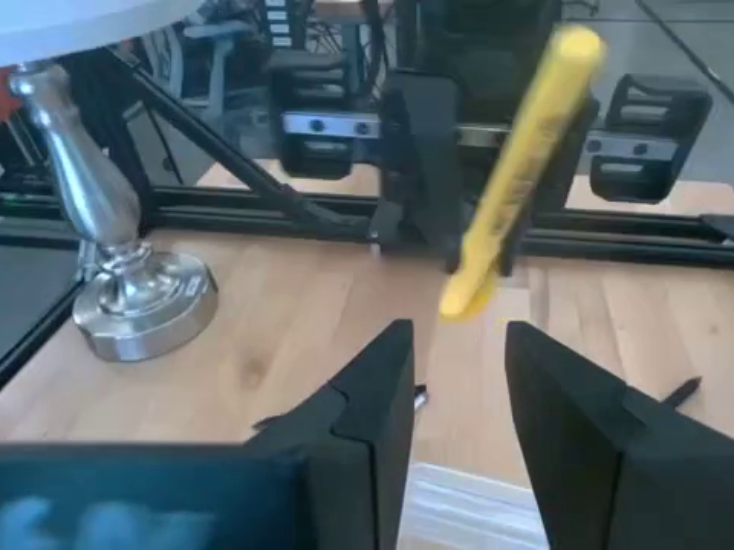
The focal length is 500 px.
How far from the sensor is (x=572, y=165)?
19.5 centimetres

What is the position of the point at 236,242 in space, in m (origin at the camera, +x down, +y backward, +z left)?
(-0.041, -0.641, 0.162)

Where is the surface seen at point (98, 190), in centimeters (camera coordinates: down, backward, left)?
(-7.0, -43.1, 22.0)

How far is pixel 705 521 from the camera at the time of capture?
42mm

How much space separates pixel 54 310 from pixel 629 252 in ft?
2.090

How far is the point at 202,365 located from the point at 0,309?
25.5 centimetres

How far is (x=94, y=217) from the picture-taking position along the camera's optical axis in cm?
44.0

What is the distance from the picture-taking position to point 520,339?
0.095 m

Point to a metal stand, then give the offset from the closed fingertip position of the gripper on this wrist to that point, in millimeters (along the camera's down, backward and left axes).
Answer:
(118, 262), offset (-31, -369, 248)

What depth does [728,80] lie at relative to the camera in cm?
335.3

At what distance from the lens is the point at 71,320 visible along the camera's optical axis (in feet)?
1.796

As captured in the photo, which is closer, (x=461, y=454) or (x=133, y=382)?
(x=461, y=454)

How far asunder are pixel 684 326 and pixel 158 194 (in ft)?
2.179

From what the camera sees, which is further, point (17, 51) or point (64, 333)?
point (64, 333)

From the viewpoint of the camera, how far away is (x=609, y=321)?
1.575 feet

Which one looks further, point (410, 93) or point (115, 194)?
point (115, 194)

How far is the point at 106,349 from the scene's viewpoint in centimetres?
48.9

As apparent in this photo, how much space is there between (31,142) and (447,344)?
66.8 cm
